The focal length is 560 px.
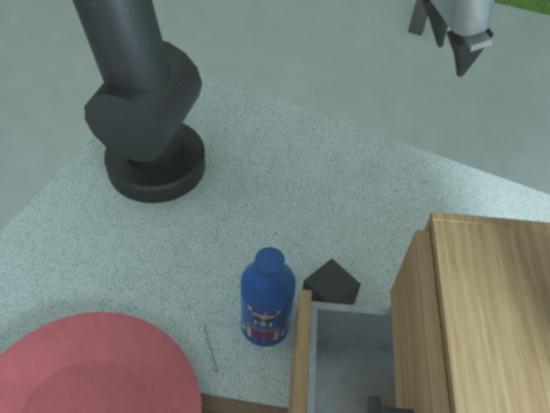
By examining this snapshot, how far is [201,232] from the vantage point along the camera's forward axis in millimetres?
744

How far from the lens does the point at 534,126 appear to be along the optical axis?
196.1cm

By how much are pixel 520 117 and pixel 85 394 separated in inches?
72.15

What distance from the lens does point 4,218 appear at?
1616 millimetres

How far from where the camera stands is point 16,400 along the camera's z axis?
59.1 centimetres

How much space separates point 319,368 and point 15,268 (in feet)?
1.292

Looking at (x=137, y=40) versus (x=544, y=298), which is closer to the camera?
(x=544, y=298)

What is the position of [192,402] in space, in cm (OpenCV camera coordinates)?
(-8.7, 20.6, 58.8)

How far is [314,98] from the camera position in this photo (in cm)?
200.0

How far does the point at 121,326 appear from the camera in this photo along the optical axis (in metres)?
0.639

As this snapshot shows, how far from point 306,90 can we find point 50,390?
159.1cm

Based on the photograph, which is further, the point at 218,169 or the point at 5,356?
the point at 218,169

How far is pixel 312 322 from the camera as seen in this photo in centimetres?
56.6

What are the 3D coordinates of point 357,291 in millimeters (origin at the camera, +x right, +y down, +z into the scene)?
(97, 100, 660)

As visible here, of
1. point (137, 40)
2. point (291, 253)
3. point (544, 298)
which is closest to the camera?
point (544, 298)

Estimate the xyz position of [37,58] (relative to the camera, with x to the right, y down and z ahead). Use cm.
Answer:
(-87.9, -54.5, 206.6)

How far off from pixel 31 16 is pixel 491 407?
233.9cm

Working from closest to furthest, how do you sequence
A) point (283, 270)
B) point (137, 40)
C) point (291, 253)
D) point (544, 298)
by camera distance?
point (544, 298), point (283, 270), point (137, 40), point (291, 253)

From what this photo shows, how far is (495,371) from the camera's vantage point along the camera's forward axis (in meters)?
0.387

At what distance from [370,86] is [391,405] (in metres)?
1.612

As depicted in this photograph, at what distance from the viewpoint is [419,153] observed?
0.854 metres

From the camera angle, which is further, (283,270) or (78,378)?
(78,378)

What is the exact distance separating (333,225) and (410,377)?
13.15 inches
